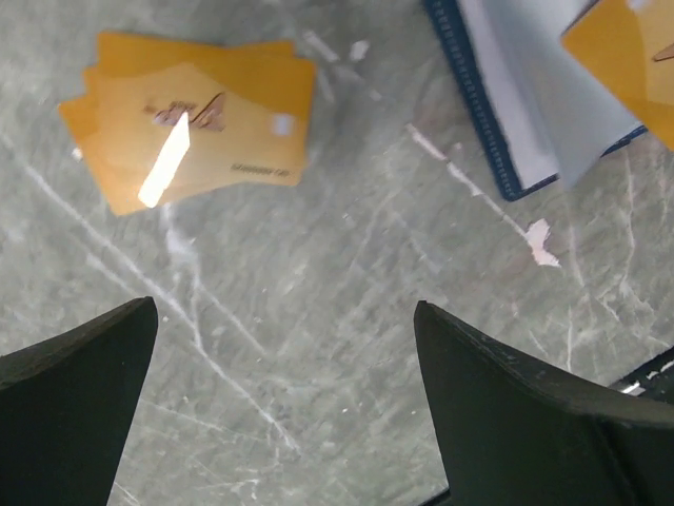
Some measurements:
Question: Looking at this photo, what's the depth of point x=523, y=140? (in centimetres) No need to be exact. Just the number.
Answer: 21

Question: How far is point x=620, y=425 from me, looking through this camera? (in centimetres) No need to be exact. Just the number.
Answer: 6

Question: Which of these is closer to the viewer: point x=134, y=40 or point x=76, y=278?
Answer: point x=134, y=40

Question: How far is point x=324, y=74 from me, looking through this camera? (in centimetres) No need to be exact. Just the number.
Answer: 19

